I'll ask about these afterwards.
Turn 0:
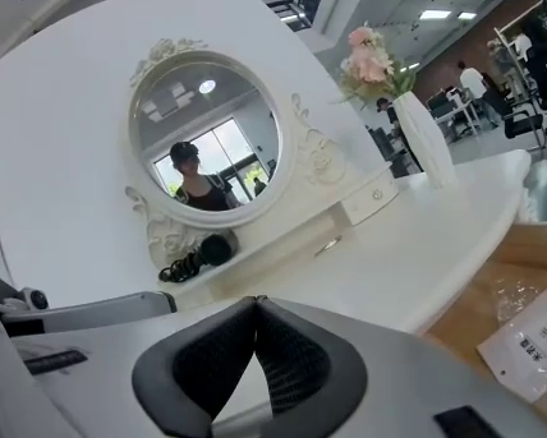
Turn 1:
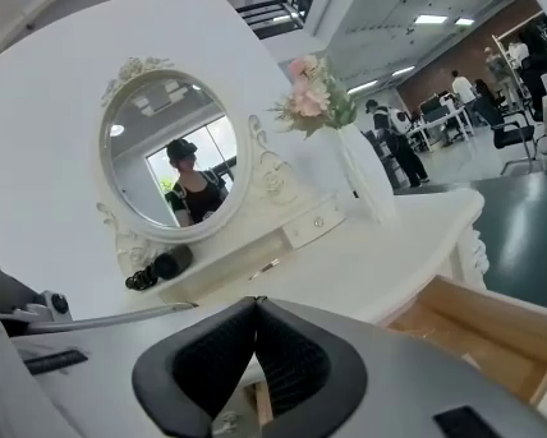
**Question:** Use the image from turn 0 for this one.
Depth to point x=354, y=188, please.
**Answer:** 17.4 inches.

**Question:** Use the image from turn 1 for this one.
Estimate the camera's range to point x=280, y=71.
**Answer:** 23.8 inches.

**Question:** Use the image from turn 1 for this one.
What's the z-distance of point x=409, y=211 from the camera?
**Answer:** 13.8 inches.

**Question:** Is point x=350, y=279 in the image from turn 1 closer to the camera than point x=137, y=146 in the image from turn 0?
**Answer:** Yes.

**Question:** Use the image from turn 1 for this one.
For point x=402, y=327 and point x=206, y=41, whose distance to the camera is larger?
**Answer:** Point x=206, y=41.

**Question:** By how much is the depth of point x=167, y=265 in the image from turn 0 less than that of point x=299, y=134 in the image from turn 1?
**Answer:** 4.7 inches.

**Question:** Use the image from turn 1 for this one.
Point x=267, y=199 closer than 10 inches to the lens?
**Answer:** No.

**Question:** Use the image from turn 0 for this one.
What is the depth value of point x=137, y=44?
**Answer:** 17.4 inches.

